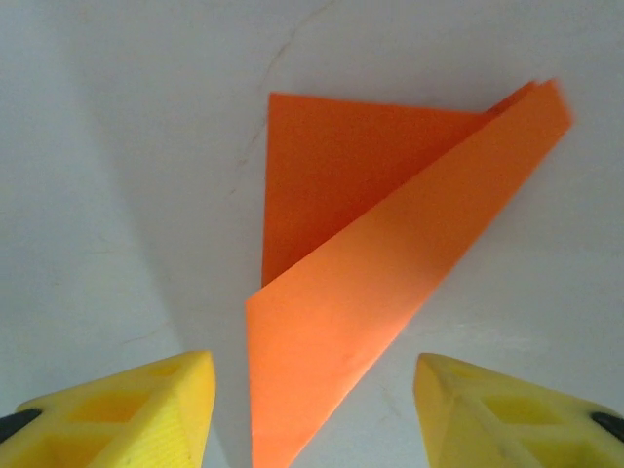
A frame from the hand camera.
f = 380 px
[request] How far away does the paper plane at (370,263) sit from the point where this was shot, in cm? Leave out the unit.
[reply] 11.4
[request] For the point at (308,292) and the point at (280,414), which is farther from the camera?
[reply] point at (280,414)
[request] What's the z-distance of the point at (110,224) from the camera, in cm? Leave out the unit.
[reply] 16.5
